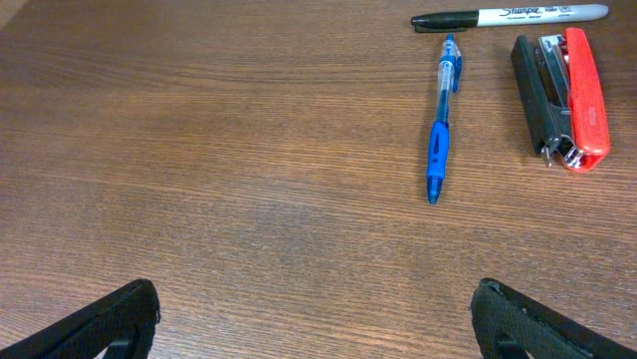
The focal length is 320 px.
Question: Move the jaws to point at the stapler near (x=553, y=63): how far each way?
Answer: Roughly 15.2 cm to the right and 4.9 cm up.

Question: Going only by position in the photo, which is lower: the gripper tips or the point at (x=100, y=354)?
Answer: In the photo, the point at (x=100, y=354) appears lower than the gripper tips.

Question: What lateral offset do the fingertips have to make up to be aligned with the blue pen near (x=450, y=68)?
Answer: I'd say 9.5 cm to the right.

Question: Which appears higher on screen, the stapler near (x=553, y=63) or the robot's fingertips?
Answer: The stapler near (x=553, y=63) is higher in the photo.

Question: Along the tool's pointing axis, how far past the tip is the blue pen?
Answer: Estimated 17.4 cm.

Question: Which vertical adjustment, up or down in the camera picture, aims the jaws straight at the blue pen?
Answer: I'd say up.

